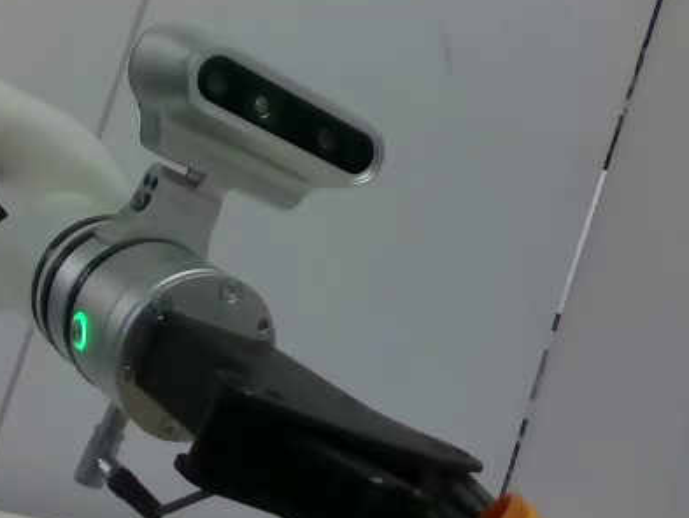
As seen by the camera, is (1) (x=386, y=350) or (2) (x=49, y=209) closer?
(2) (x=49, y=209)

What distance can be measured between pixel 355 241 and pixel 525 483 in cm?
26.3

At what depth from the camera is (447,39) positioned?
0.909 meters

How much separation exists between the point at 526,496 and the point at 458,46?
1.296 feet

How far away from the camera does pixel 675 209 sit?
2.934ft

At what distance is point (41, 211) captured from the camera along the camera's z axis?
1.495ft

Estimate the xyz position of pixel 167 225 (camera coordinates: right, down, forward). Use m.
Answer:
(-0.073, -0.014, 0.432)

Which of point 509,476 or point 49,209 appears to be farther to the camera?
point 509,476

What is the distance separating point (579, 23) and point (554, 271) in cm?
22.1

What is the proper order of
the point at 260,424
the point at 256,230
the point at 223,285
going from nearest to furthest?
1. the point at 260,424
2. the point at 223,285
3. the point at 256,230

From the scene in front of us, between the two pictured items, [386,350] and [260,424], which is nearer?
[260,424]

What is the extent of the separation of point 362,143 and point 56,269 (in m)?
0.135

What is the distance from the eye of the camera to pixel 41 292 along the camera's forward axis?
17.03 inches

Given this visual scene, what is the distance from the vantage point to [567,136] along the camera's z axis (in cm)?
95.3

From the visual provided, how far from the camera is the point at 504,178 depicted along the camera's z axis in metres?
0.939

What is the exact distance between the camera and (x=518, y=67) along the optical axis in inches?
36.68

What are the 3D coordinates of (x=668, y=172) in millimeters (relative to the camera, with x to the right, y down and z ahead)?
(274, -73, 910)

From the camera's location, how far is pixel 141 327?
38.9cm

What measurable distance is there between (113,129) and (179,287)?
462 millimetres

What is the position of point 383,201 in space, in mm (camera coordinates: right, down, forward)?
(33, -50, 907)

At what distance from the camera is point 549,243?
95.9 cm

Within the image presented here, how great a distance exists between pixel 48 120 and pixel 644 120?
63.1 centimetres

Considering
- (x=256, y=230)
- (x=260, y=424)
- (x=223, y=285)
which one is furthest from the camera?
(x=256, y=230)
